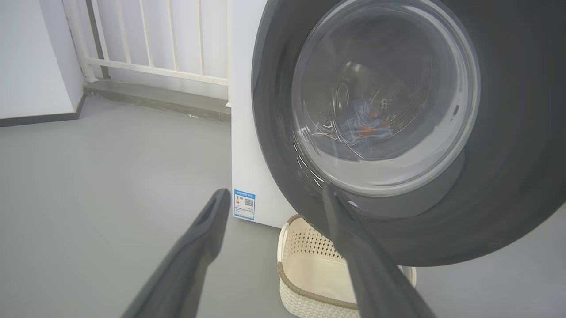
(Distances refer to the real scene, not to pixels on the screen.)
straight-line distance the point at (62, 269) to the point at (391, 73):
0.909 m
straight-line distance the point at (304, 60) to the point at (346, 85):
0.106 m
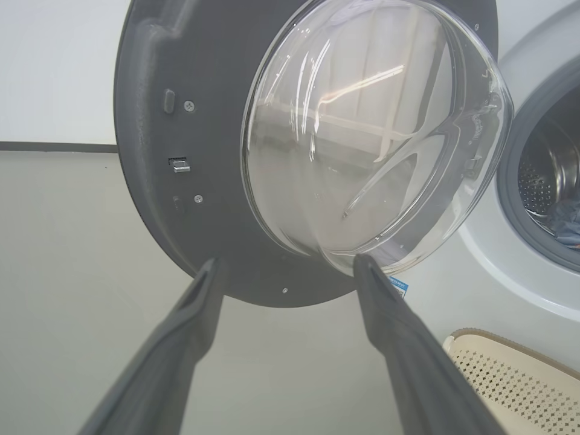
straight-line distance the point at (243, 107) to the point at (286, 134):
0.041 m
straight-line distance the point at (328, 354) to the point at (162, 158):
0.551 m
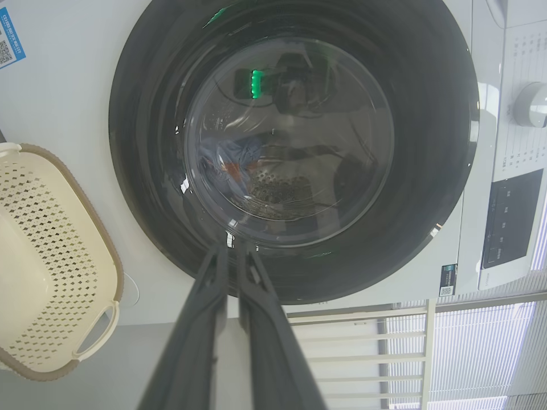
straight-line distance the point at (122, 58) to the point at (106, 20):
0.066 m
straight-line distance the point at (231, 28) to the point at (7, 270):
0.510 m
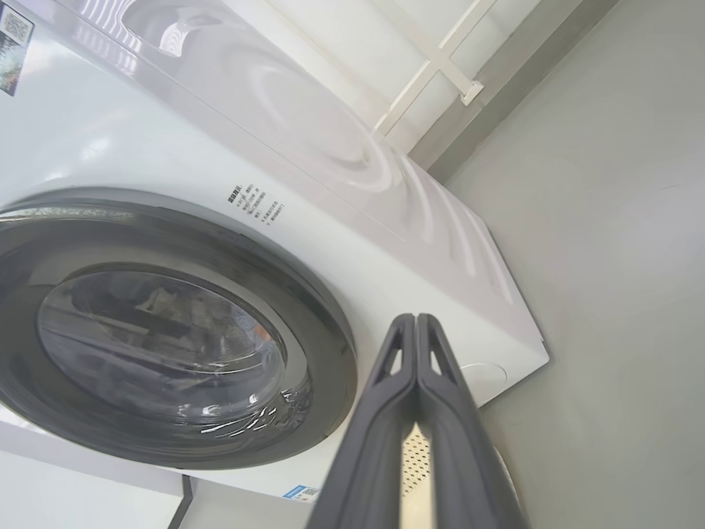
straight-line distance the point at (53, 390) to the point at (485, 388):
0.614 m
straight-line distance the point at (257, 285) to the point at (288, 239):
0.058 m
